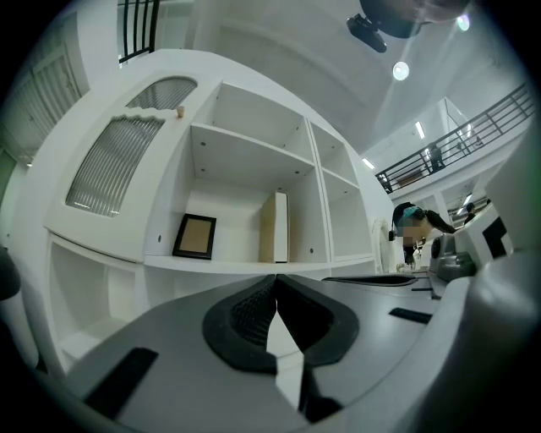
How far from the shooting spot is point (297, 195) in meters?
0.475

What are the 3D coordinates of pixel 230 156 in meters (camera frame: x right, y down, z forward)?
(-0.126, -0.178, 0.356)

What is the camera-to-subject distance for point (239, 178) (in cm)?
46.9

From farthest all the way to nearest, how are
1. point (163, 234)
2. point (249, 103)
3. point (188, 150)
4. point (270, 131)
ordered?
1. point (270, 131)
2. point (249, 103)
3. point (188, 150)
4. point (163, 234)

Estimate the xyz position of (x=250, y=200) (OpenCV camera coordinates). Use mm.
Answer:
(-88, -61, 520)

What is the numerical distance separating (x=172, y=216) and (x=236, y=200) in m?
0.254

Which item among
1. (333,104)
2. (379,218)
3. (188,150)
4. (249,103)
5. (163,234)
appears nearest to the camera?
(163,234)

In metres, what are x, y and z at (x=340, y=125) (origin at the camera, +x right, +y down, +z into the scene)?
(2.092, -2.740, 3.172)

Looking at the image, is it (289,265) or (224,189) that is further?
(224,189)

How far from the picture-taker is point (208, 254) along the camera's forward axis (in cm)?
34.3

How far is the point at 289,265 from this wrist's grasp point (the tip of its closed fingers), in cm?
19.7

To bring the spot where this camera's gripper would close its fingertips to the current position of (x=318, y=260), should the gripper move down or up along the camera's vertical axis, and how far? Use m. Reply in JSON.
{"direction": "down", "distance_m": 0.073}

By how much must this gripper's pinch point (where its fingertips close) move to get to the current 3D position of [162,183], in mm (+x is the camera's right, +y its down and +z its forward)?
(-210, -110, 81)

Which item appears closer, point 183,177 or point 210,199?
point 183,177

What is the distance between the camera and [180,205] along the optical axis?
33.0 centimetres

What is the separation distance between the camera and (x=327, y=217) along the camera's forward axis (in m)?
0.353

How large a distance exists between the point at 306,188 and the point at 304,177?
4.8cm

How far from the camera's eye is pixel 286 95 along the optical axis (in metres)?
1.115

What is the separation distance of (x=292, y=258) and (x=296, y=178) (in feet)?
0.975

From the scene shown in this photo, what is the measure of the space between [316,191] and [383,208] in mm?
1661

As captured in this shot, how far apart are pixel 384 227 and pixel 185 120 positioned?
5.285 ft

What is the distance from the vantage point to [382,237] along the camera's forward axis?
107.3 centimetres

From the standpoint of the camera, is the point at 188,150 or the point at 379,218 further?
the point at 379,218

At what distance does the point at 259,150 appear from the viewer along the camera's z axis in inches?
13.34

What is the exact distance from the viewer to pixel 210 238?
37.6 cm

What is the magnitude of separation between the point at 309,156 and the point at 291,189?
153 mm

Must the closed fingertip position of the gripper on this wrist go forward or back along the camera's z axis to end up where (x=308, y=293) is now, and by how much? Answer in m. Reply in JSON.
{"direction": "back", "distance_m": 0.036}
